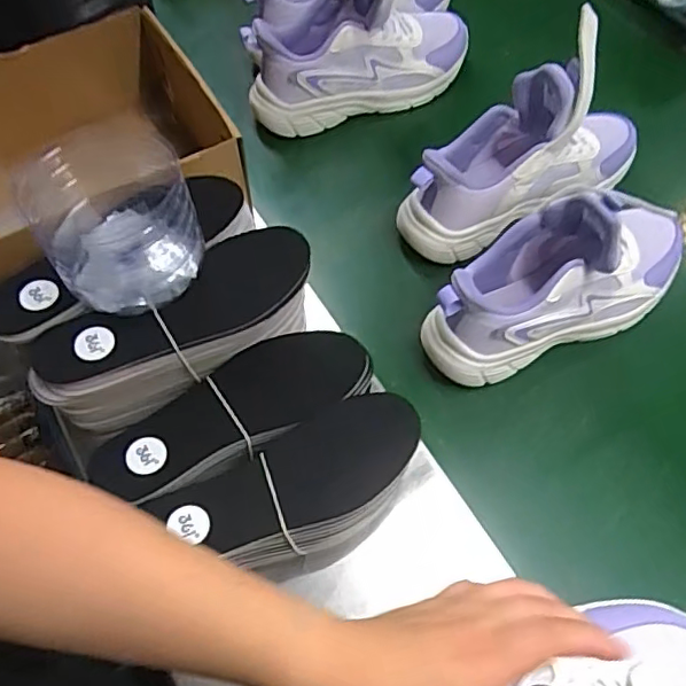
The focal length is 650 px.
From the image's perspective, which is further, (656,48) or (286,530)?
(656,48)

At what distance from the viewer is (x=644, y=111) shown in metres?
0.764

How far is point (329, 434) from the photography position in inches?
18.00

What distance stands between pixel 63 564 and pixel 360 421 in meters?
0.233

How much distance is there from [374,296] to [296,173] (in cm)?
17.8

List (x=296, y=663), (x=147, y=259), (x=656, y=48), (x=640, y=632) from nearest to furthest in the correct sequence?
(x=296, y=663) < (x=640, y=632) < (x=147, y=259) < (x=656, y=48)

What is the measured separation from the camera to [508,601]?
301 millimetres

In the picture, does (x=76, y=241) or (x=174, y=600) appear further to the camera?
(x=76, y=241)

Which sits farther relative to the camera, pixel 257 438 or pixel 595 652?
pixel 257 438

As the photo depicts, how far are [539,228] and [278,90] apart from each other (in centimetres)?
31.9

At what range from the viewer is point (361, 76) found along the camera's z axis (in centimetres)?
68.3

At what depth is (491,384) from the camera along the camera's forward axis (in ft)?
1.836

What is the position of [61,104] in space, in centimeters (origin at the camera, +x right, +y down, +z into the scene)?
(-27.5, -23.1, 64.6)

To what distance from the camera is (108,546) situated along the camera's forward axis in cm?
27.6

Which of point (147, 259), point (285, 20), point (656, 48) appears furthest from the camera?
point (656, 48)

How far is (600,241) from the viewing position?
496 mm

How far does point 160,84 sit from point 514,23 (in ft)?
1.581

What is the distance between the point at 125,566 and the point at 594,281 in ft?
1.354

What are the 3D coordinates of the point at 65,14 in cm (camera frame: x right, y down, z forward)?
(-26.0, -30.7, 62.4)

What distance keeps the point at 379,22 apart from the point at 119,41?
0.815ft

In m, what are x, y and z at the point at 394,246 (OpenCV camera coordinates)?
(0.049, -0.093, 0.630)

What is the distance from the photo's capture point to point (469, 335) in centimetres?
51.6

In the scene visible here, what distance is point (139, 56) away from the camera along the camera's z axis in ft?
2.056
